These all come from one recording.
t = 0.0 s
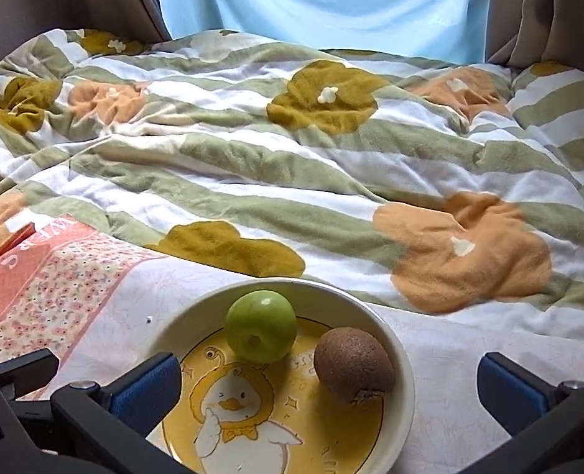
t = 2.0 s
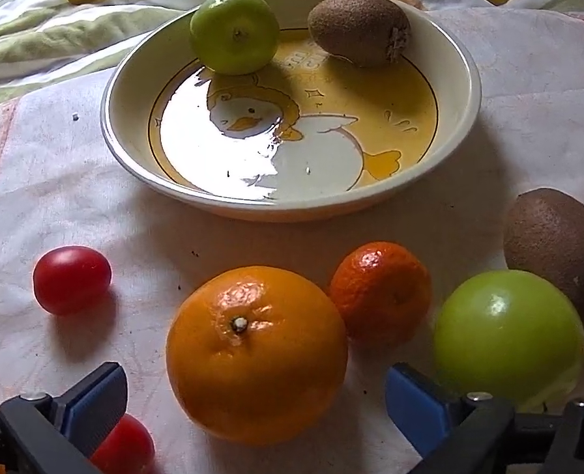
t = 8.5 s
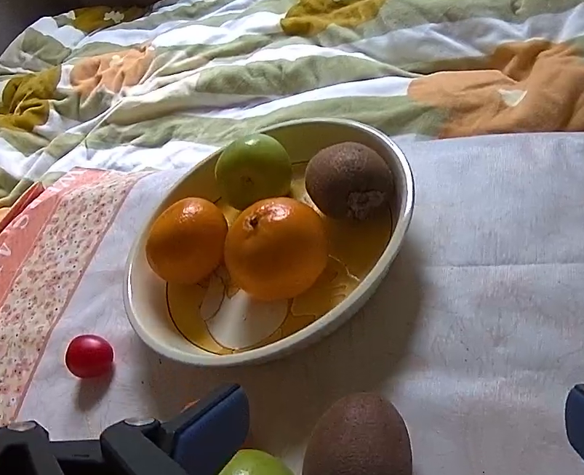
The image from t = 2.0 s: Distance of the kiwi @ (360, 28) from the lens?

253 millimeters

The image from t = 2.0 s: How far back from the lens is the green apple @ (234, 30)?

258 millimeters

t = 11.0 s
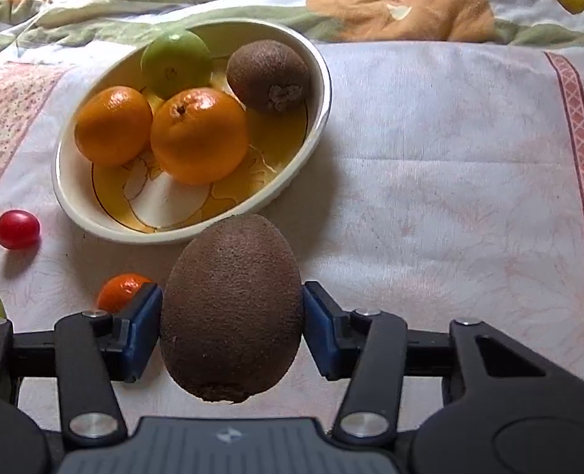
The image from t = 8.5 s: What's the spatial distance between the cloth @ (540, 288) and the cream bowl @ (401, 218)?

86 millimeters

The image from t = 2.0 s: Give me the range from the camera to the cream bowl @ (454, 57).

249 millimeters

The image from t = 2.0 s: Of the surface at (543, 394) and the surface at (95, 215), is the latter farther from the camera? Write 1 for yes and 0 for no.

1

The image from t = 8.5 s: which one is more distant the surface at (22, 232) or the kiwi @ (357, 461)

The surface at (22, 232)

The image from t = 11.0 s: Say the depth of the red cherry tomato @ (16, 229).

289 millimeters

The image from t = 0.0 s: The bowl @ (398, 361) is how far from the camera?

309 millimeters

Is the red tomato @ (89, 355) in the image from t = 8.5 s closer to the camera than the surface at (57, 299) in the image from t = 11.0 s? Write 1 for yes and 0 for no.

0

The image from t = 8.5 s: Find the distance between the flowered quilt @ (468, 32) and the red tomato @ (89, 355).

686 millimeters

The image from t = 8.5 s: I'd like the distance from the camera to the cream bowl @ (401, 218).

293 millimeters

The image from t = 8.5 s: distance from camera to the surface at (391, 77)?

758 millimeters

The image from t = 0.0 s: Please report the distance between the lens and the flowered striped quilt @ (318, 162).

844 millimeters

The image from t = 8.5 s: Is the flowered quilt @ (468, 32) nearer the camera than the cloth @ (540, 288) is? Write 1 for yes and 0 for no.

0

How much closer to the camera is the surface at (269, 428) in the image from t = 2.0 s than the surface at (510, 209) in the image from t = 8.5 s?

165 millimeters

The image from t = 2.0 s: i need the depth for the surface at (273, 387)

142 millimeters

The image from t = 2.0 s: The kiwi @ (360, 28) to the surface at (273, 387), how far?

201 millimeters

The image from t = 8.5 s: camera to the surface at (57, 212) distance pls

544 millimeters

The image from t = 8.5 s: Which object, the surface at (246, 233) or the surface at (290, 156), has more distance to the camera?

The surface at (290, 156)

